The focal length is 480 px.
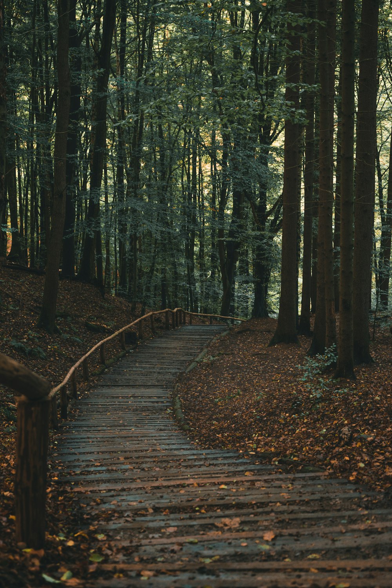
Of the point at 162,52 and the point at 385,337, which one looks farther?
the point at 162,52

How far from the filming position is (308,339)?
15.1m

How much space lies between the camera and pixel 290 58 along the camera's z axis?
43.7 feet

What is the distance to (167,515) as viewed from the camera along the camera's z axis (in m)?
4.29

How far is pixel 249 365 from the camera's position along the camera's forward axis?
13.4m

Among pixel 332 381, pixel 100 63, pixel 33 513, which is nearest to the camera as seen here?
pixel 33 513

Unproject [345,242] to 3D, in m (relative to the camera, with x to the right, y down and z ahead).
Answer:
(2.58, -0.88, 8.24)

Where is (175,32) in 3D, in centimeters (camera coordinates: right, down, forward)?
(-91, -1137, 2080)

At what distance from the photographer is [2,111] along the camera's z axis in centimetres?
951

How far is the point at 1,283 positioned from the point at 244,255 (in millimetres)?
14668

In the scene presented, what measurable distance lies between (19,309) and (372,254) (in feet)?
38.3

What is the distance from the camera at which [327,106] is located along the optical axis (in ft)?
33.1

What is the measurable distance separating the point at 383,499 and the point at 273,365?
8.36 meters

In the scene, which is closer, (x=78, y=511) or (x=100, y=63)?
(x=78, y=511)

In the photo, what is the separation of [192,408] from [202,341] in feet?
26.4

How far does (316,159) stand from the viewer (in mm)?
10523

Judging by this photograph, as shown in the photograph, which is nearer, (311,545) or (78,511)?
(311,545)

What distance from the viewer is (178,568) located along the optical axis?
3162 millimetres

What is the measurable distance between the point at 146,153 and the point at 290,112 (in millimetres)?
9819

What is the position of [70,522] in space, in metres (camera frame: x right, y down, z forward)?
(-1.08, 1.97, 4.12)

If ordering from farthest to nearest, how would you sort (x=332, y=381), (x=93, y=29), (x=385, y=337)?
(x=93, y=29) > (x=385, y=337) > (x=332, y=381)

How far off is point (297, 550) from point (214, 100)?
1222 centimetres

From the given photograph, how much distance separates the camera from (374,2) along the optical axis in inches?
376
